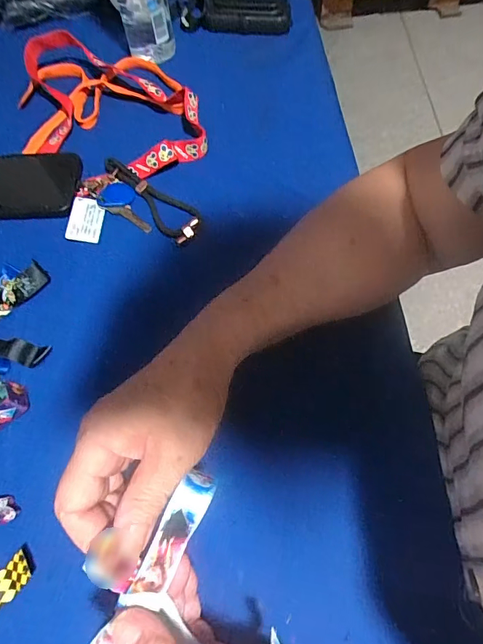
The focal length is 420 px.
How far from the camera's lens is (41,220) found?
41.6 centimetres

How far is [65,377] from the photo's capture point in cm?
34.7

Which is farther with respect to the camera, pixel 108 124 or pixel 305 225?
pixel 108 124

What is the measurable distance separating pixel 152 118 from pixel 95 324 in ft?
0.847

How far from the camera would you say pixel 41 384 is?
34.2 centimetres

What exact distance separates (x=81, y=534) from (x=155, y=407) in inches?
3.10

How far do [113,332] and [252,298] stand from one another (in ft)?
0.479

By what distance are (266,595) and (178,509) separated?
0.101m

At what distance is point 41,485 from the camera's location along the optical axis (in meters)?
0.311

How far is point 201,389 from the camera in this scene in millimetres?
241

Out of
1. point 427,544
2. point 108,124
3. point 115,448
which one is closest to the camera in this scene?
point 115,448

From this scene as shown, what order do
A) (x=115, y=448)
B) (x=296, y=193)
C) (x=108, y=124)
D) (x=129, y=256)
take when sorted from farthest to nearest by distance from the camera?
(x=296, y=193), (x=108, y=124), (x=129, y=256), (x=115, y=448)

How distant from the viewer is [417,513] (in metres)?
0.292

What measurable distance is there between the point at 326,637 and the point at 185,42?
623 mm

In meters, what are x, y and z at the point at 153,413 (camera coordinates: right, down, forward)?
(-0.049, 0.051, 0.233)

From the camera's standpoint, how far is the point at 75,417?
0.333 meters

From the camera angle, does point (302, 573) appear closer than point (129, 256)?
Yes

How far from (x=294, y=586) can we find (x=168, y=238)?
29.9 cm

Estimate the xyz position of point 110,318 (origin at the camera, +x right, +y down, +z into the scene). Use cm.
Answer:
(-11.4, -0.4, 36.9)

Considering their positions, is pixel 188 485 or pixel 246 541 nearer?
pixel 188 485

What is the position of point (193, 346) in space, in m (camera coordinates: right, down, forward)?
(-0.029, 0.015, 0.259)

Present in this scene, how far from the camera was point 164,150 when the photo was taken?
42.0 centimetres

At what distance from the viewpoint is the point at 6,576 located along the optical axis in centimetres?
28.5
